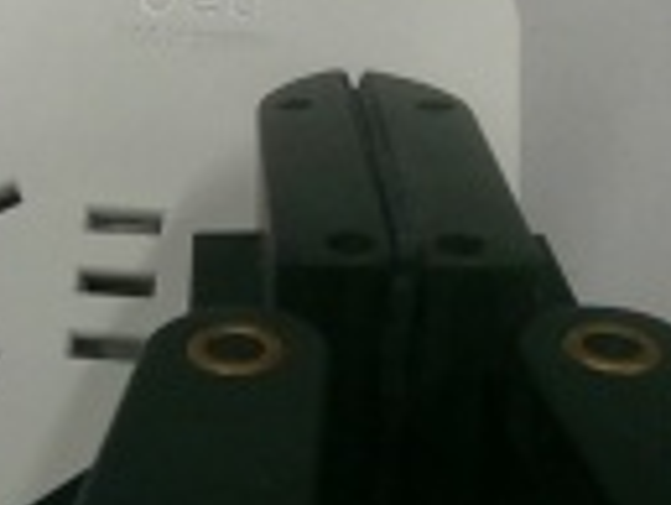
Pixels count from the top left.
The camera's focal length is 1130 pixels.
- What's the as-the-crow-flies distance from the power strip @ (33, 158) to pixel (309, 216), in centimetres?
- ~4.2 centimetres.
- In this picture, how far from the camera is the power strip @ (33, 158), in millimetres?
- ~116 millimetres.
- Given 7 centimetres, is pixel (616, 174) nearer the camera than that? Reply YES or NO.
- NO.
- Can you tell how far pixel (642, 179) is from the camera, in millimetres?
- ~150 millimetres.
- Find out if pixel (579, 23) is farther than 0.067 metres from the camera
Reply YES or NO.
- YES.
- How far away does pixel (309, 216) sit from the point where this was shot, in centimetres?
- ~8.6 centimetres.
